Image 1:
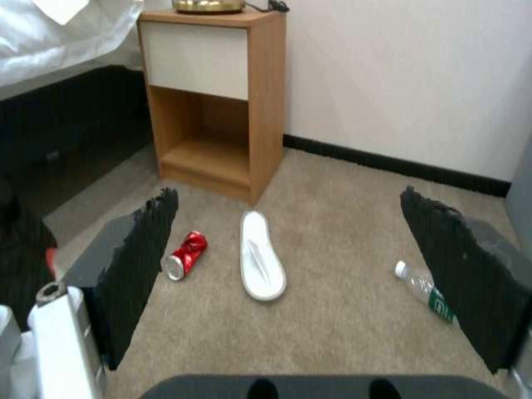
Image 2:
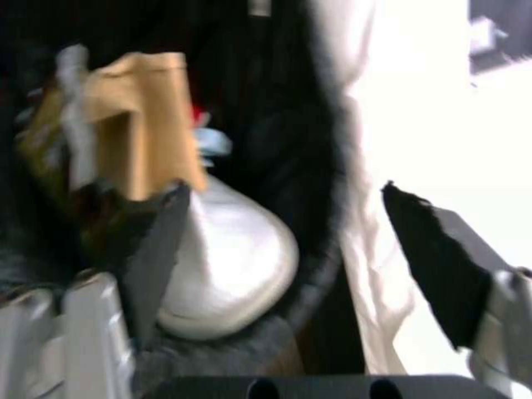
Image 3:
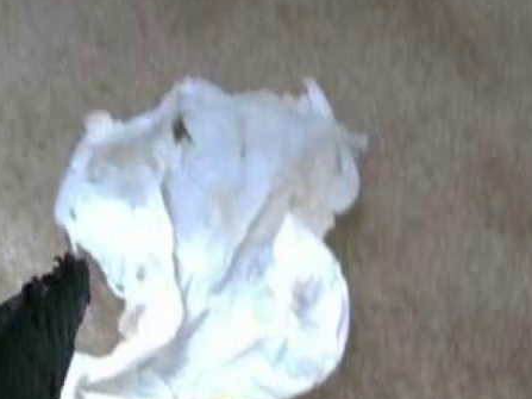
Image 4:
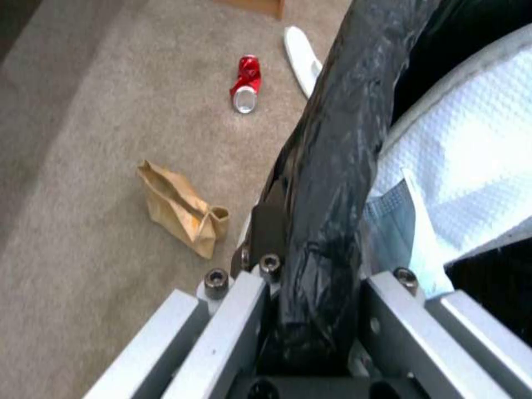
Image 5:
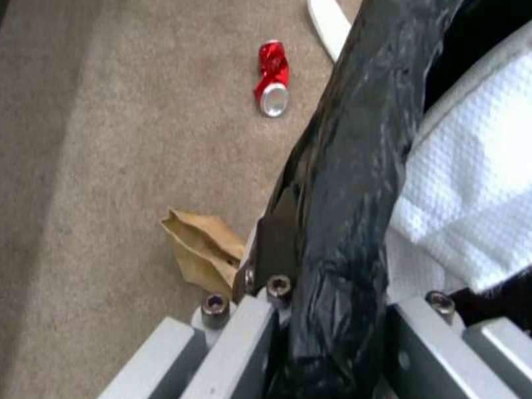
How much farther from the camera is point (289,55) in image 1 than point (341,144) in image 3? 88.6 cm.
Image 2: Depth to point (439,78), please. 34.5 cm.
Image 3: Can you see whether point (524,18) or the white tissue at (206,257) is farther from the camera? Point (524,18).
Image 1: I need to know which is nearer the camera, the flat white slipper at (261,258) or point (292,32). The flat white slipper at (261,258).
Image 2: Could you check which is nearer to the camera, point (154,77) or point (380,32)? Point (154,77).
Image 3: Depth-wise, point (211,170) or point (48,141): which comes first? Point (211,170).
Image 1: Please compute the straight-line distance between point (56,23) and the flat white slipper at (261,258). 63.3 cm.
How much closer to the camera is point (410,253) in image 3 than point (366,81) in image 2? 18.5 cm.
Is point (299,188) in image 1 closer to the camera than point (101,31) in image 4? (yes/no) No.
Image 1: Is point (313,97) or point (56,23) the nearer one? Point (56,23).
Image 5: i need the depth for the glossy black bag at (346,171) 7.8 cm.
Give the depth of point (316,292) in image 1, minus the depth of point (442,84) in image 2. 32.4 cm.
